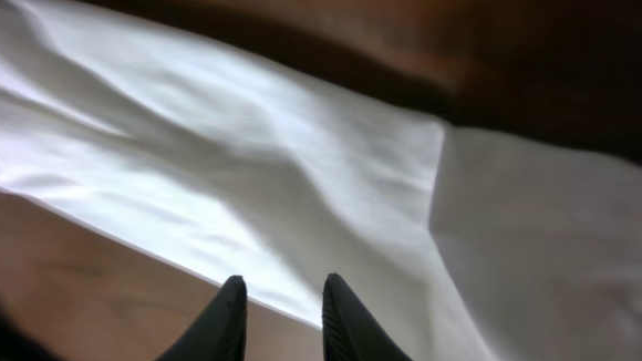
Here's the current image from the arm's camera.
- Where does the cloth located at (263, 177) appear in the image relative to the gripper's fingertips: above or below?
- Above
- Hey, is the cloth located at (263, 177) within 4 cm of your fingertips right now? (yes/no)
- No
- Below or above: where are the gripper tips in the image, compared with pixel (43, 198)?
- Below
